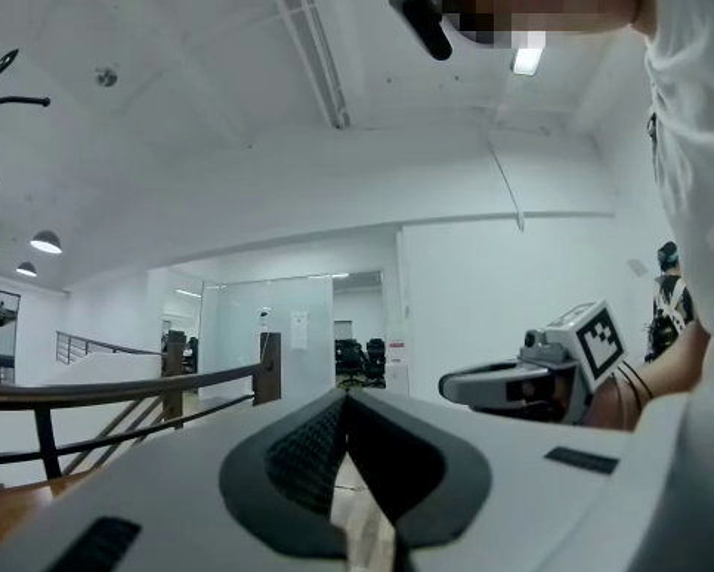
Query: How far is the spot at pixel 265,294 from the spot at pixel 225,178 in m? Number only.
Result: 2.33
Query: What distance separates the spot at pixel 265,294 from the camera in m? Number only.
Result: 4.04
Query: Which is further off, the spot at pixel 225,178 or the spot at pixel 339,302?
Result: spot at pixel 339,302
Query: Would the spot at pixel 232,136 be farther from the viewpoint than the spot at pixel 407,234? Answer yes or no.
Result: Yes.
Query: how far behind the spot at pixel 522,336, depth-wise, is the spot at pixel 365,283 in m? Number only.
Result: 4.63
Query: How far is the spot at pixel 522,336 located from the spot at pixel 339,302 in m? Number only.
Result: 5.44
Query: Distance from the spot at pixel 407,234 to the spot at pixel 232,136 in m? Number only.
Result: 2.34
